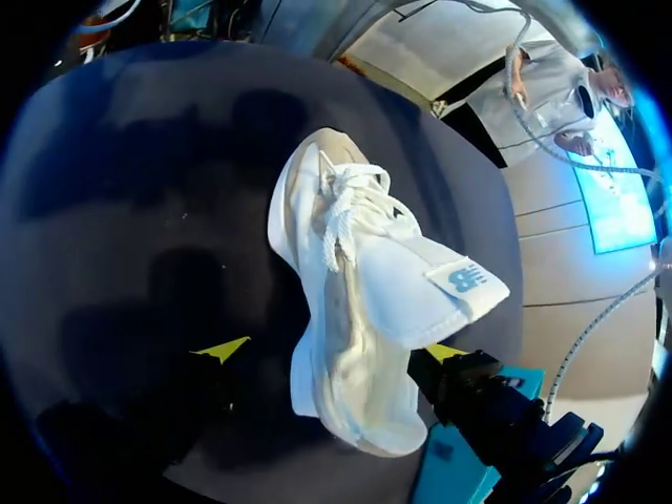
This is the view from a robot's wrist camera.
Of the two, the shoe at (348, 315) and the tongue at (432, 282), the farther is the shoe.
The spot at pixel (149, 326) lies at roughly 14 centimetres from the camera.
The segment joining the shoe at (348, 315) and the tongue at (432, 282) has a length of 4 centimetres.
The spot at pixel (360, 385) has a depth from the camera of 12 centimetres.
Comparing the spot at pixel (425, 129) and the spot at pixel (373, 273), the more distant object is the spot at pixel (425, 129).
